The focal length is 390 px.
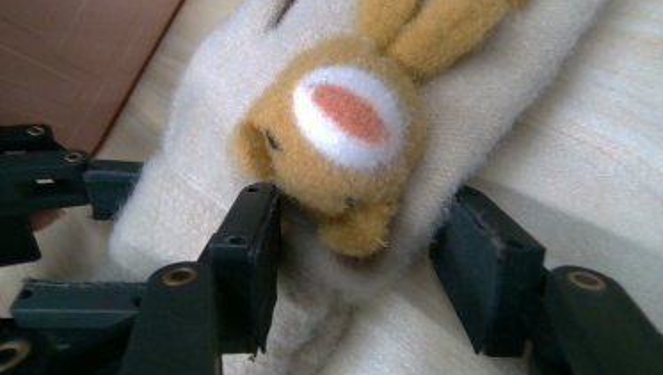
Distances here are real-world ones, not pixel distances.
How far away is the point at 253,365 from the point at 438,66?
8.9 centimetres

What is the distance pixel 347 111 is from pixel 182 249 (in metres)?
0.057

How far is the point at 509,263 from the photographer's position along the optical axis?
0.220 feet

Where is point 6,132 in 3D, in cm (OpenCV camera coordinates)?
(-11.9, -2.0, 13.6)

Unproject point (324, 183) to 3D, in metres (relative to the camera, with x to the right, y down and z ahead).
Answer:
(-0.002, -0.001, 0.080)

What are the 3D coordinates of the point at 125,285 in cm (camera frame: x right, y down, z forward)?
(-4.5, 2.1, 8.3)

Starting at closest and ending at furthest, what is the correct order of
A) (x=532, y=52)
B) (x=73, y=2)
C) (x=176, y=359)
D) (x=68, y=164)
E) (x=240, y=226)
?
1. (x=176, y=359)
2. (x=240, y=226)
3. (x=532, y=52)
4. (x=68, y=164)
5. (x=73, y=2)

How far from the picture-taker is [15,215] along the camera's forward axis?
131 mm

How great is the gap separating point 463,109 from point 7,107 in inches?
6.99

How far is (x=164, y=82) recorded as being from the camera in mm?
189

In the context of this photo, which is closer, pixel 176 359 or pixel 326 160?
pixel 176 359

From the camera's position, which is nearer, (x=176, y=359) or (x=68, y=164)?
(x=176, y=359)

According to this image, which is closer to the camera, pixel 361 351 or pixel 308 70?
pixel 308 70

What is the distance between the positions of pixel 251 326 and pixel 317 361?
0.052 m

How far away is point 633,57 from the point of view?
10.0 cm

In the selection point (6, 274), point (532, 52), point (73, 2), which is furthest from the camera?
point (6, 274)

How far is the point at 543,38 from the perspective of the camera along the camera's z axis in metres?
0.096

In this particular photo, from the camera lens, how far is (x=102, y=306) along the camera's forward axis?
0.078 meters

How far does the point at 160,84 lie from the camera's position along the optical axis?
0.190 metres

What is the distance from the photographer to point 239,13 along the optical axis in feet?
0.384

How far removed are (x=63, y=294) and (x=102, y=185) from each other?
0.061 m

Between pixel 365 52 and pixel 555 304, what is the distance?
0.061 metres

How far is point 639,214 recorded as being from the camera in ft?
0.302
